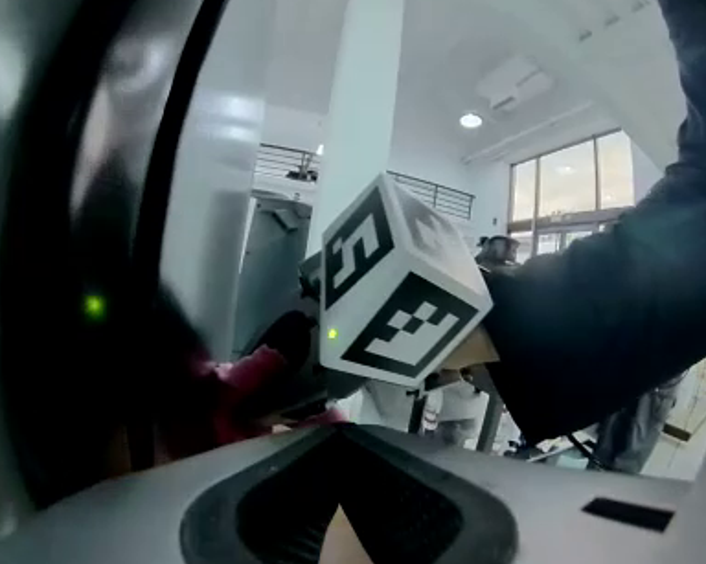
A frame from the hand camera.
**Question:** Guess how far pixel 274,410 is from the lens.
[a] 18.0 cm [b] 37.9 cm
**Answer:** [a]

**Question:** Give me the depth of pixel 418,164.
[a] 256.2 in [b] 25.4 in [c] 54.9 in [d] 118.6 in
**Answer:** [a]

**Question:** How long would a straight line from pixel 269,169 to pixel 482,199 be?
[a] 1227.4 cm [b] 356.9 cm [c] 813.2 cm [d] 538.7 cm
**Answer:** [d]

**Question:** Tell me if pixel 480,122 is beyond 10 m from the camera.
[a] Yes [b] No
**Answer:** [b]

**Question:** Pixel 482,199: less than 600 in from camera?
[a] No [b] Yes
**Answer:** [b]

